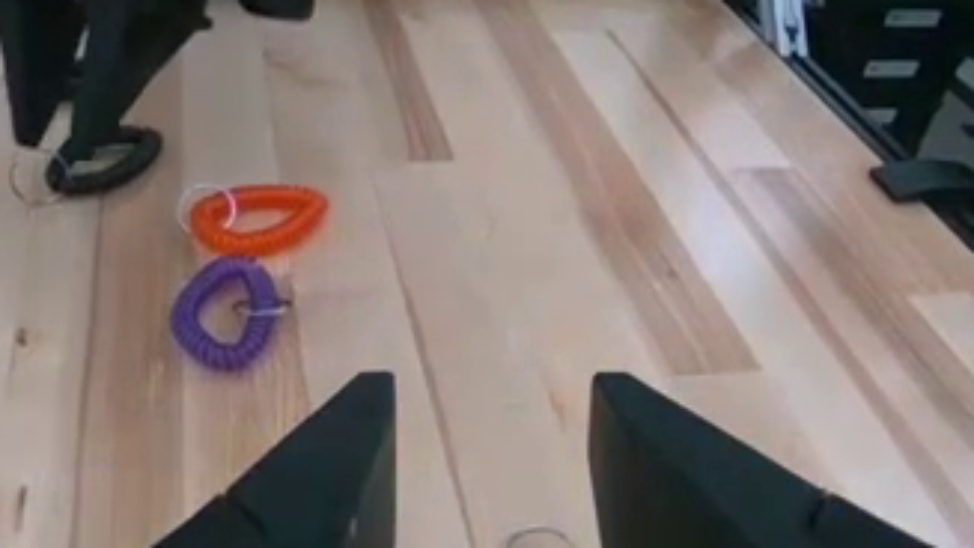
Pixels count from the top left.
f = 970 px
Operator: To get my fingers lined up with the purple keychain at <221, 352>, which way and how far do I move sideways? Reply in plain English.
Robot: Measured sideways from the fingers, the position of the purple keychain at <221, 352> is 82 millimeters left.
Operator: sideways offset the orange keychain at <257, 198> vs gripper
Reply in plain English.
Robot: The TCP must translate sideways to align with the orange keychain at <257, 198>, by 80 millimeters left.
Operator: What's the distance from my viewpoint to the orange keychain at <257, 198>? Reply in plain English.
Robot: The orange keychain at <257, 198> appears at a camera distance of 433 millimeters.
Operator: Distance the end effector must still advance to draw level with the purple keychain at <221, 352>? Reply in plain English.
Robot: In the gripper's forward direction, the gap from the tips to the purple keychain at <221, 352> measures 231 millimeters.
